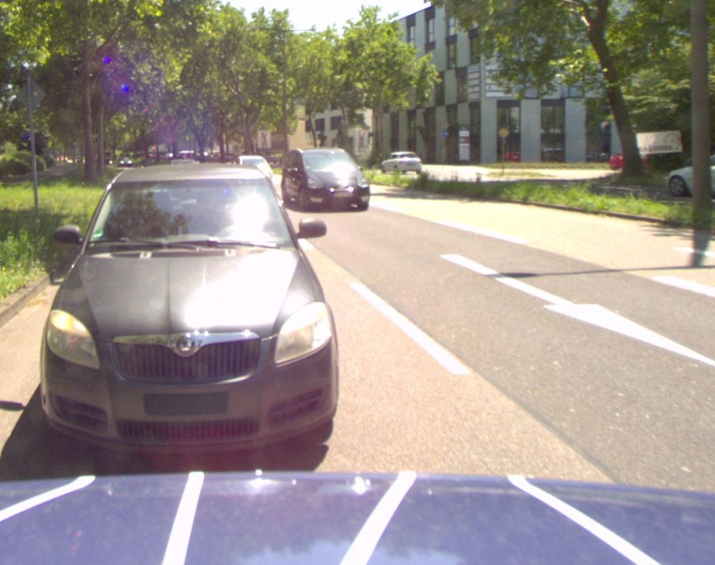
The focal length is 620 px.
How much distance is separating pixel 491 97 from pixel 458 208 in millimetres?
50298

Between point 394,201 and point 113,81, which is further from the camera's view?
point 113,81

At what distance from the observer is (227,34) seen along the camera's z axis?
4715 centimetres

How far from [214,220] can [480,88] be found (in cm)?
6456

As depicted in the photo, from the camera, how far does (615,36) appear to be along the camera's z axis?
32.4 m

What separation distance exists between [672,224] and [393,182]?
52.7 feet

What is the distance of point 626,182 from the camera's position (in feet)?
94.6

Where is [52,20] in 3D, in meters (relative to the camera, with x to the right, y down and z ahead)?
(-8.55, -7.24, 15.31)

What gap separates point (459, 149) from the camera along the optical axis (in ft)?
202

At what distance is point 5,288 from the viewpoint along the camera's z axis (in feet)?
20.9

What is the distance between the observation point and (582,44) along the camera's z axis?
33.2 meters

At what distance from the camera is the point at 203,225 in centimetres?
468

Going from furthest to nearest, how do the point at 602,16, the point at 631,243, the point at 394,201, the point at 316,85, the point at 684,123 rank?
1. the point at 316,85
2. the point at 684,123
3. the point at 602,16
4. the point at 394,201
5. the point at 631,243

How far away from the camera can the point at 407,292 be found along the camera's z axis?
7.94 metres

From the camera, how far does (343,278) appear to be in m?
8.75

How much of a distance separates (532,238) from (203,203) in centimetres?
924

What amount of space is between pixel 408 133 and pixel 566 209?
63.4m

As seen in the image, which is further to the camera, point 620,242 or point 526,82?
point 526,82

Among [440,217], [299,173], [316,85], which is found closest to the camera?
[440,217]

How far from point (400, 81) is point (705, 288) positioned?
2030 inches

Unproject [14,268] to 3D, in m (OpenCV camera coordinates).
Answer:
(-4.18, -0.08, 6.98)

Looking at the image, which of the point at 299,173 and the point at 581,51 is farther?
the point at 581,51

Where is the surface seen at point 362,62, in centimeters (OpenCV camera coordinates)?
(26, -1934, 5485)
